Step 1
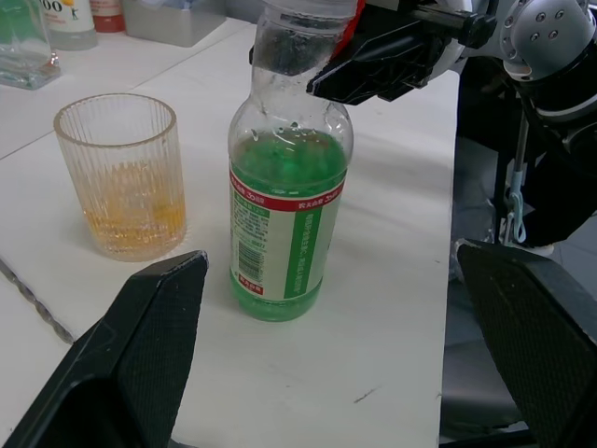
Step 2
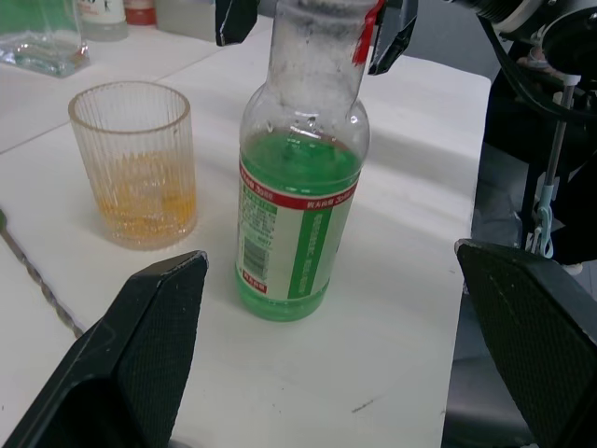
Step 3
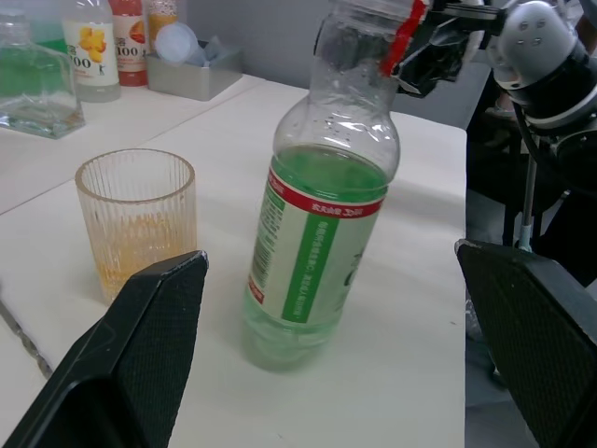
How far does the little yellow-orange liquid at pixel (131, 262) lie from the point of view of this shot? 23.2 cm
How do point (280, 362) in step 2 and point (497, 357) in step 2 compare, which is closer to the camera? point (497, 357) in step 2
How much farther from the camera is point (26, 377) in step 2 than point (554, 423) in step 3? 12.3 cm
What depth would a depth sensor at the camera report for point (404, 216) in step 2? 32.1 cm
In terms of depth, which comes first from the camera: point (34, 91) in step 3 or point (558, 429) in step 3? point (558, 429) in step 3
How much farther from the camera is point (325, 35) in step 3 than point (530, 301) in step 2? 9.0 cm
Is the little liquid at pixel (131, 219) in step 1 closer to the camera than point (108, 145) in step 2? no
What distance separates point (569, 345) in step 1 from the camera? 6.1 cm
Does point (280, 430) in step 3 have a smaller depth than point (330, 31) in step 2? no
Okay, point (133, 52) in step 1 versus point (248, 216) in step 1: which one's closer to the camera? point (248, 216) in step 1
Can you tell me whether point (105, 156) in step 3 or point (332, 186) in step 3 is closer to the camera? point (332, 186) in step 3
